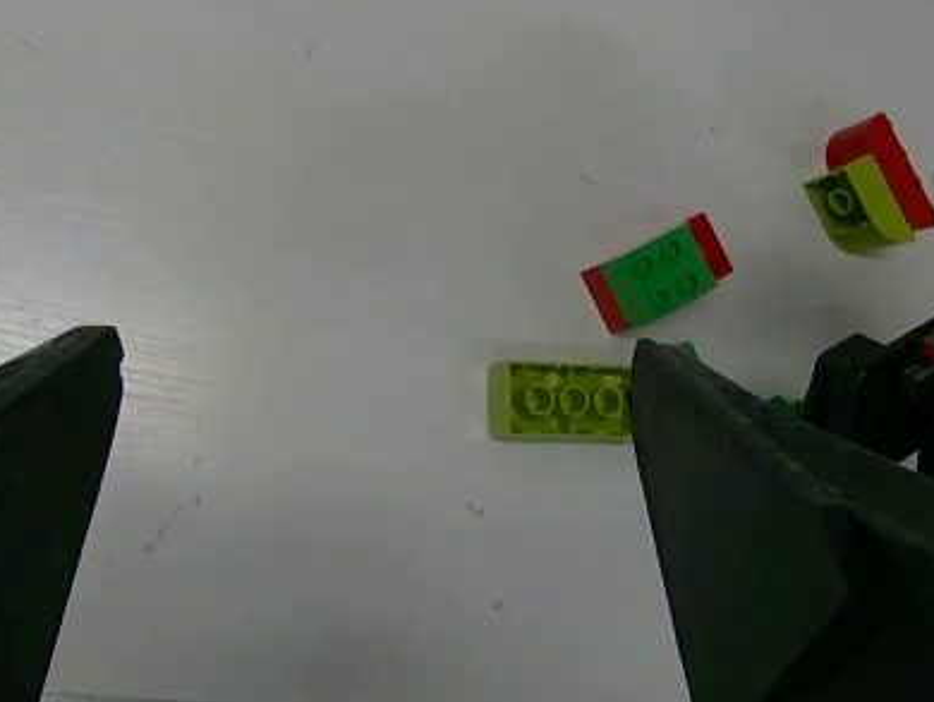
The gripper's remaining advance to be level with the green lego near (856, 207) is 228 mm.
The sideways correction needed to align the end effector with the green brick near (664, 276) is 114 mm right.
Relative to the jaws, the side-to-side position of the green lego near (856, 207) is 224 mm right.
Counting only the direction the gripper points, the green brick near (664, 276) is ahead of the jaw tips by 165 mm.
